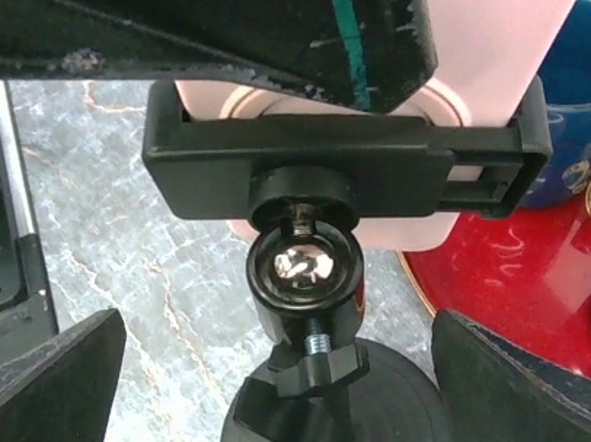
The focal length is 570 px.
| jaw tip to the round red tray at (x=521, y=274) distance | 20.6 cm. |
